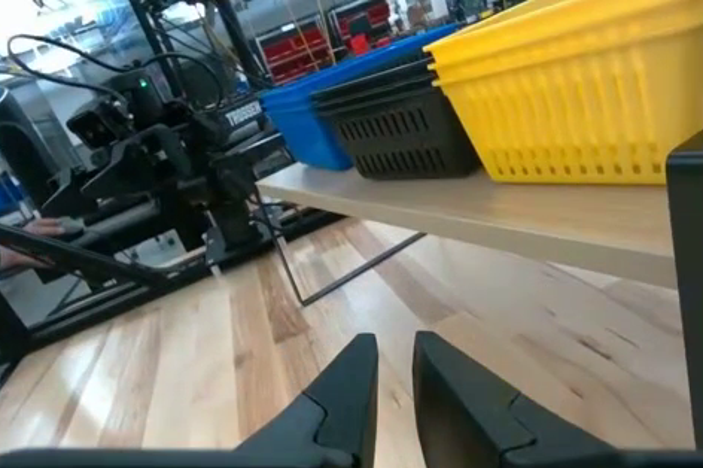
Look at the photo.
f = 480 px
* **the yellow baskets at (612, 90) approach depth from the gripper tips (millimetres):** 89
* **TCP centering move for the yellow baskets at (612, 90) (millimetres; count left and up as positive):** (-84, 56)
